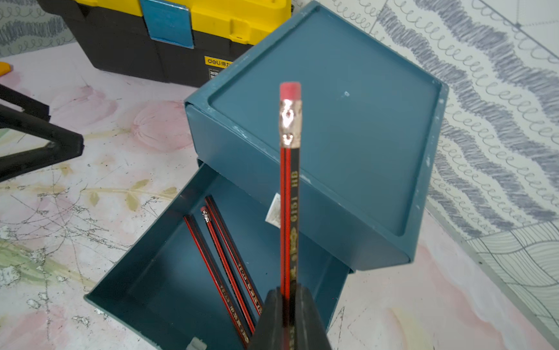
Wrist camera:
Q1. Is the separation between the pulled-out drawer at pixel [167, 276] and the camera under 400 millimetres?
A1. Yes

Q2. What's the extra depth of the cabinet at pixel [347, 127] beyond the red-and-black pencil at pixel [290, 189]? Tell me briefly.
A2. By about 101 millimetres.

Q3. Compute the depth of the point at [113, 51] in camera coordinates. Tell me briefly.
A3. Looks like 380 millimetres.

